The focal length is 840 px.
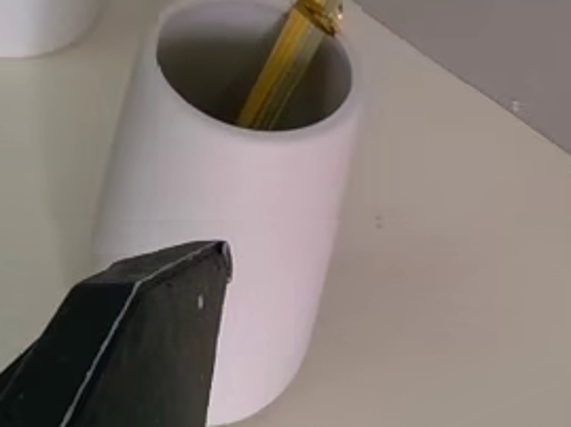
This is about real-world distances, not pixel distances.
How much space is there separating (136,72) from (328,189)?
56 millimetres

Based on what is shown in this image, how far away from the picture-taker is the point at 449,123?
426mm

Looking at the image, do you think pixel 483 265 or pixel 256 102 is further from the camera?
pixel 483 265

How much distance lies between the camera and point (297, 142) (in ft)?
0.656

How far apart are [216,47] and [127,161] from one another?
39 millimetres

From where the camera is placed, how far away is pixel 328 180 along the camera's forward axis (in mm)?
218

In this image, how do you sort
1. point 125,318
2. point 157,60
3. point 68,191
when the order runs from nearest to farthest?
point 125,318 < point 157,60 < point 68,191

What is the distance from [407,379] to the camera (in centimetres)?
32.5

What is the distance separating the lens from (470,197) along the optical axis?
15.64 inches

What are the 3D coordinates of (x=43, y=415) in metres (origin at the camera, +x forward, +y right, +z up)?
(0.066, -0.018, -0.015)

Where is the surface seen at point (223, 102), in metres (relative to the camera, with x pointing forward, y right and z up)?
(0.247, -0.017, 0.032)

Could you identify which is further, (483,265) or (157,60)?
(483,265)

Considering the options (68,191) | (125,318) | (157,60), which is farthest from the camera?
(68,191)

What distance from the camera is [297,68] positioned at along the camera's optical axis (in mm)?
230

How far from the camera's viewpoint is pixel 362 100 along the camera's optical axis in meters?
0.212

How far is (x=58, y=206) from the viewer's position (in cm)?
34.1

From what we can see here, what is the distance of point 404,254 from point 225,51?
0.158m

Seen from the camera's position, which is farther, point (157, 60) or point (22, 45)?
point (22, 45)

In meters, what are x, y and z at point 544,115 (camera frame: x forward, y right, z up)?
(0.450, 0.144, 0.055)

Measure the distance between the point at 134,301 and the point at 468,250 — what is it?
31.2 cm

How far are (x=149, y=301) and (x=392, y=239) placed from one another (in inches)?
11.54

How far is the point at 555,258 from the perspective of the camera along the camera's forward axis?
386 mm

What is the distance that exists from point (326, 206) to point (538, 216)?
20.8 centimetres
